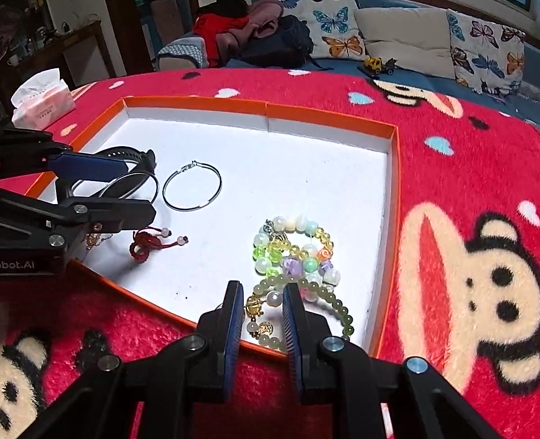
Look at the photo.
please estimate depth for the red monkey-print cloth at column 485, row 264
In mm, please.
About 152 mm.
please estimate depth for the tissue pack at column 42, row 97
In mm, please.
About 321 mm.
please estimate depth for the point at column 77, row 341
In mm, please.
About 136 mm.
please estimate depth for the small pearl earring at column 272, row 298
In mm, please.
About 144 mm.
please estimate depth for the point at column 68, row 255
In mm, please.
About 94 mm.
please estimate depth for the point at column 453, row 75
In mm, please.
About 1168 mm.
